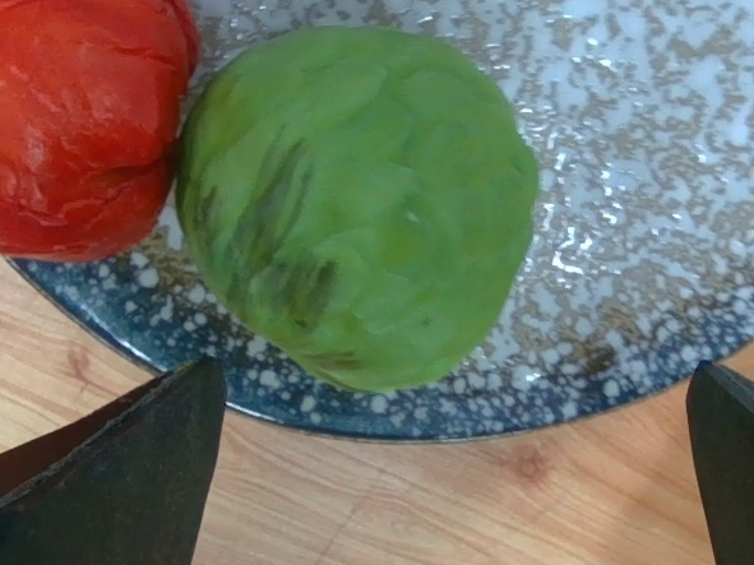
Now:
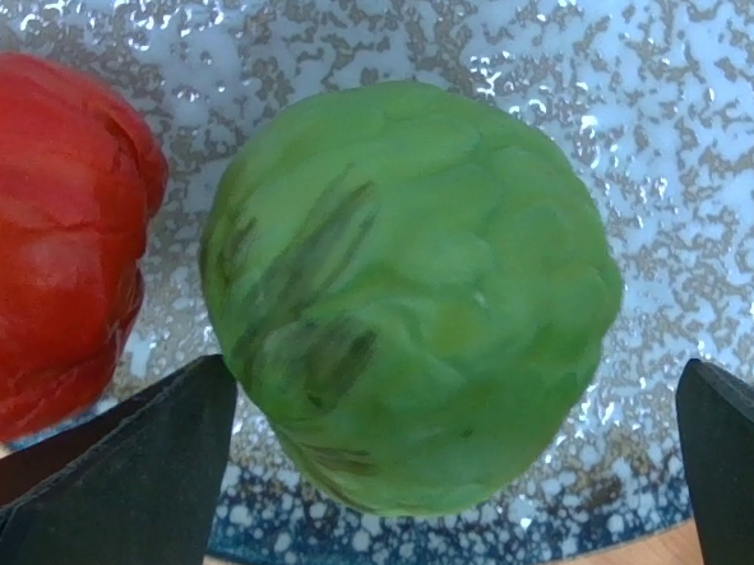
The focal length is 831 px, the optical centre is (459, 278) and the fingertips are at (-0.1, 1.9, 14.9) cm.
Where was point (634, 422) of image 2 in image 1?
[623, 295]
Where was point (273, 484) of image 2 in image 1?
[292, 361]
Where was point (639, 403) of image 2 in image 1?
[627, 277]
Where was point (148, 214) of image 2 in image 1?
[188, 66]
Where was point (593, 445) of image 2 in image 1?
[587, 317]
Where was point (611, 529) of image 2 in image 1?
[607, 394]
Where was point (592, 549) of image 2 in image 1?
[591, 413]
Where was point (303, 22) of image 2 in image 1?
out of view
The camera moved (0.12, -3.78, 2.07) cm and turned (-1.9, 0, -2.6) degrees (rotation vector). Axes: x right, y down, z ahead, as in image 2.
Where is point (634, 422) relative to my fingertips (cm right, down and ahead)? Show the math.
Match in image 1: (623, 295)
Lens distortion: small
Without the rotation = (623, 295) rotated by (1.9, 0, 2.6) degrees = (623, 275)
Shift in y = 275 - 422 = -147 px
Pixels from centre = 275 - 278 = -3 px
Depth = (focal length × move down - pixels from centre × move ahead) / shift = (831 × (-3.78) - (-3) × 2.07) / (-147) = (-3141.18 - (-6.21)) / (-147) = -3134.97 / (-147) = 21.3 cm
Right of the camera = (x - centre x) × depth / focal length = (634 - 459) × 21.3 / 831 = 4.5 cm
Down from the camera = (y - centre y) × depth / focal length = (422 - 278) × 21.3 / 831 = 3.7 cm
Offset = (right, down, depth) - fingertips = (4.5, 3.7, 21.3) - (-0.1, 1.9, 14.9) = (4.6, 1.8, 6.4) cm
Would closing now pinch that exact spot? no
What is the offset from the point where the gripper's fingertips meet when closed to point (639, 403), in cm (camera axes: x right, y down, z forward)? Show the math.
Match in image 1: (627, 277)
Lens distortion: small
Without the rotation = (627, 277) rotated by (1.9, 0, 2.6) degrees = (628, 257)
Shift in y = 257 - 403 = -146 px
Pixels from centre = 257 - 278 = -21 px
Depth = (focal length × move down - pixels from centre × move ahead) / shift = (831 × (-3.78) - (-21) × 2.07) / (-146) = (-3141.18 - (-43.47)) / (-146) = -3097.71 / (-146) = 21.2 cm
Right of the camera = (x - centre x) × depth / focal length = (639 - 459) × 21.2 / 831 = 4.6 cm
Down from the camera = (y - centre y) × depth / focal length = (403 - 278) × 21.2 / 831 = 3.2 cm
Offset = (right, down, depth) - fingertips = (4.6, 3.2, 21.2) - (-0.1, 1.9, 14.9) = (4.7, 1.3, 6.3) cm
Would closing now pinch that exact spot? no
